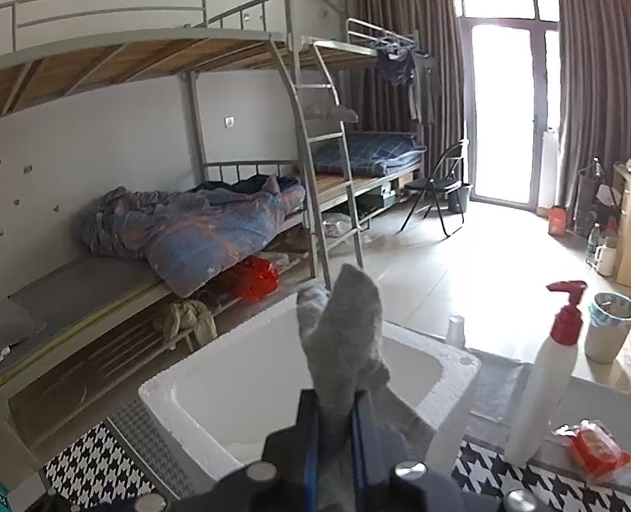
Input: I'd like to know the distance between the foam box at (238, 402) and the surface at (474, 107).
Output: approx. 378.8 centimeters
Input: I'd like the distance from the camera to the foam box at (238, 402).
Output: approx. 27.1 centimeters
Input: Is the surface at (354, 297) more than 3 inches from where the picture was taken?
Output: yes
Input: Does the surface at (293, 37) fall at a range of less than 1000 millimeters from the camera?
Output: no
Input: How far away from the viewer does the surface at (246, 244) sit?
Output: approx. 153.3 centimeters
